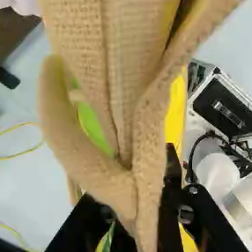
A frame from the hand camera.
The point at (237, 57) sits 48.4 inches from the camera.
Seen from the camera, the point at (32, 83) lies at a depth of 46.8 inches.
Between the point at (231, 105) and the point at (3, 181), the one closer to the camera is the point at (231, 105).
